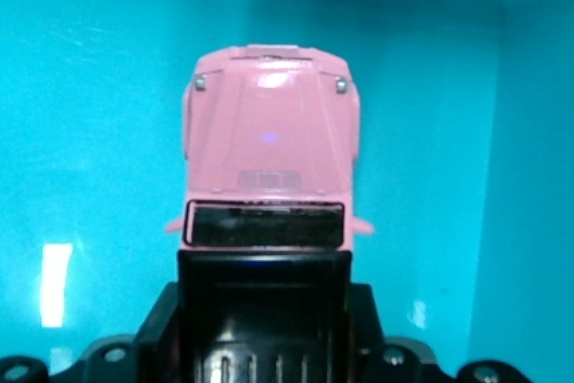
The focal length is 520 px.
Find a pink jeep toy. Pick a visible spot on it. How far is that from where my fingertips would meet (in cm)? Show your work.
Where the fingertips would meet: pixel (270, 311), depth: about 16.4 cm
Pink jeep toy: pixel (270, 111), depth: about 15.1 cm
Forward = object depth - fingertip depth = 15.1 - 16.4 = -1.3 cm
Right of the fingertips: about 0.1 cm
Down from the fingertips: about -6.3 cm
Straight-line distance = sqrt(forward^2 + right^2 + down^2) = sqrt((-1.3)^2 + 0.1^2 + (-6.3)^2) = 6.4 cm
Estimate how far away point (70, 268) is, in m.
0.236
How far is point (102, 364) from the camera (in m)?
0.112
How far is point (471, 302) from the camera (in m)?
0.276
